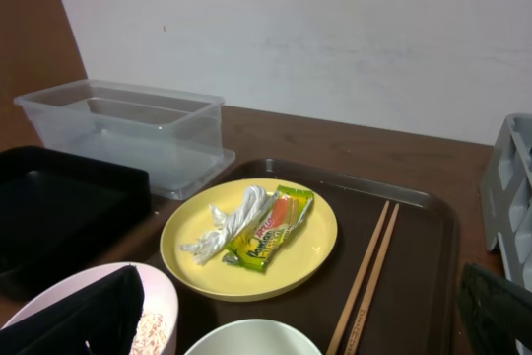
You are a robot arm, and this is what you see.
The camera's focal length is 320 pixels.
Q: Along the horizontal axis, is the thin chopstick at (341, 325) left of the end effector? Yes or no?
A: No.
Q: right or left: to end up in the horizontal centre of the frame, which way does the white bowl at (160, 299) move?
A: right
Q: Gripper should close in on the thin chopstick at (341, 325). Down or up in the image?
A: down
Q: Does pushing the gripper 8 cm ahead make its fingertips overshoot the thin chopstick at (341, 325)? Yes or no?
A: No.
